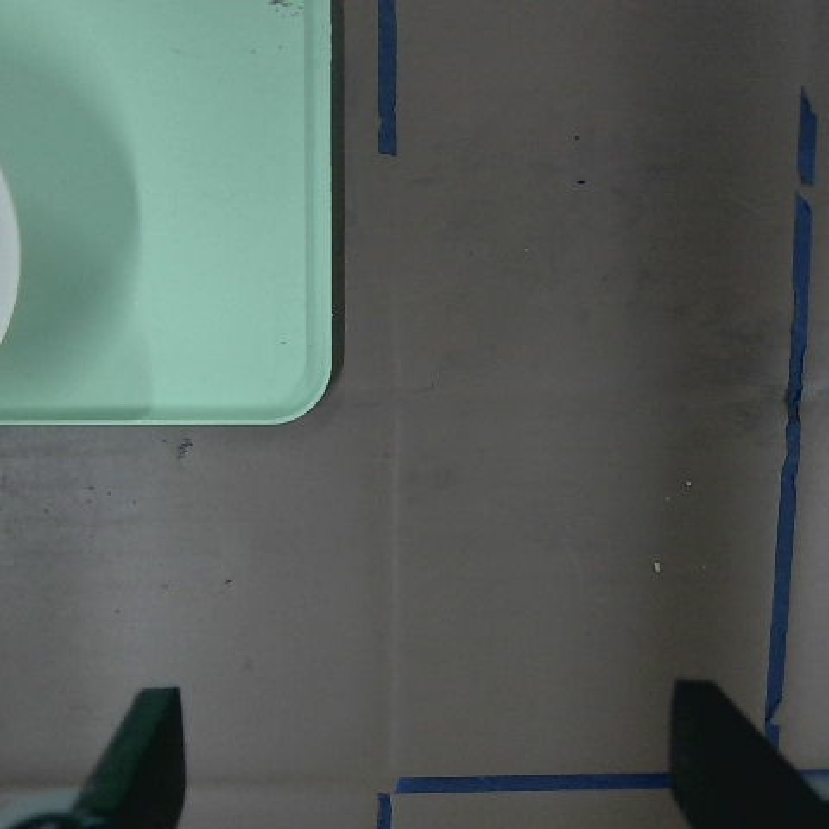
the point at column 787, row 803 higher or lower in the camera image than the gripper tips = Lower.
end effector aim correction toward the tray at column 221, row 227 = Left: 9.1 centimeters, up: 13.5 centimeters.
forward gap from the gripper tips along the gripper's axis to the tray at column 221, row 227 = 29.5 centimeters.
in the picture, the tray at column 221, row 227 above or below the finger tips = Above.
